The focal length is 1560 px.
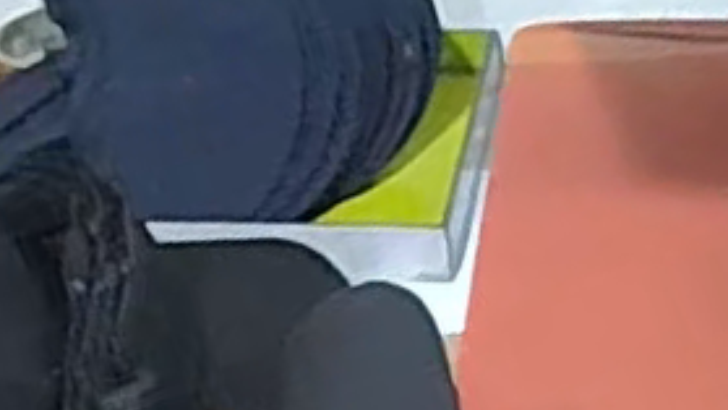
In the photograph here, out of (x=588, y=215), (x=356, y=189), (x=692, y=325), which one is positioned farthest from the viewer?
(x=356, y=189)

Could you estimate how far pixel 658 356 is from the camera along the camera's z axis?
1.526ft

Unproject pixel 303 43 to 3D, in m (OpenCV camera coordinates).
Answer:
(-0.030, -0.082, 0.798)

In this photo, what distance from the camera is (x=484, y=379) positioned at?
0.459m

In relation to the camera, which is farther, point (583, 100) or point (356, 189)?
point (356, 189)

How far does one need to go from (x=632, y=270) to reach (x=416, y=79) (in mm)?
334

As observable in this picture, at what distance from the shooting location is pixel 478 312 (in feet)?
1.608

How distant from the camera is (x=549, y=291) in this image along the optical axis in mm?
494

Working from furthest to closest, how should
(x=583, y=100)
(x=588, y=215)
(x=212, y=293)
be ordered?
(x=212, y=293)
(x=583, y=100)
(x=588, y=215)

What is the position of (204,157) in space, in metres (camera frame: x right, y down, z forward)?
(-0.081, -0.024, 0.809)

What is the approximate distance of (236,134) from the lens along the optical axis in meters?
0.805

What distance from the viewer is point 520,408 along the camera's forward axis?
448mm

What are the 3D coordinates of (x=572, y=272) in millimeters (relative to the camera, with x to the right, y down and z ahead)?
(68, 22, 502)

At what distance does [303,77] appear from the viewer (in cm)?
80.0

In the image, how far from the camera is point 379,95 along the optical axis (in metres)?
0.814

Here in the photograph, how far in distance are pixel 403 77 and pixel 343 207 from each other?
3.06 inches

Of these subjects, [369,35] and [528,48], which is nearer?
[528,48]

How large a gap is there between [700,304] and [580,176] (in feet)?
0.271

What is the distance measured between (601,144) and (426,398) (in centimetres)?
15.2

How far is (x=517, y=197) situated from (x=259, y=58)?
0.288m

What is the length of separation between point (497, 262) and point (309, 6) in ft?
1.033

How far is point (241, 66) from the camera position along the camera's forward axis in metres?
0.800

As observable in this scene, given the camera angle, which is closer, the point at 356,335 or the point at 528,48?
the point at 356,335
